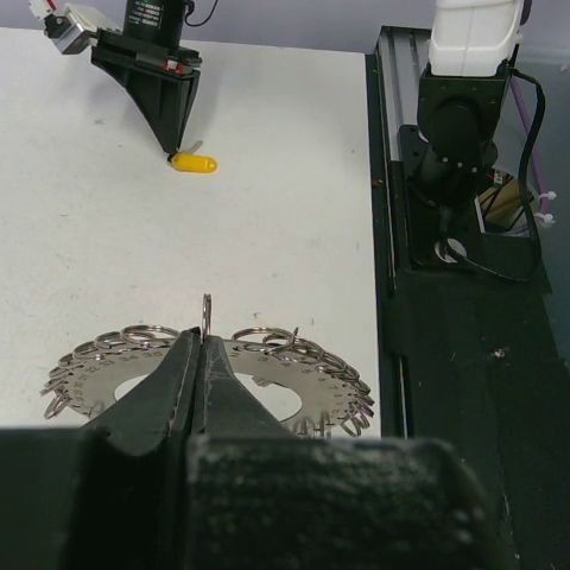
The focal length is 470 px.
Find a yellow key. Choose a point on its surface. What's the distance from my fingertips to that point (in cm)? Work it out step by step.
Where the fingertips would meet: at (201, 344), depth ≈ 14.9 cm
Yellow key: at (194, 162), depth ≈ 50.7 cm
Forward = object depth − fingertip depth = 50.7 − 14.9 = 35.8 cm
Right of the fingertips ≈ -2.0 cm
Down from the fingertips ≈ -15.6 cm
Distance = √(forward² + right² + down²) = √(35.8² + (-2.0)² + (-15.6)²) = 39.1 cm
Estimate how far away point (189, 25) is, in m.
0.673
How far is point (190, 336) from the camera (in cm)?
13.9
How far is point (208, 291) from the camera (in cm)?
43.0
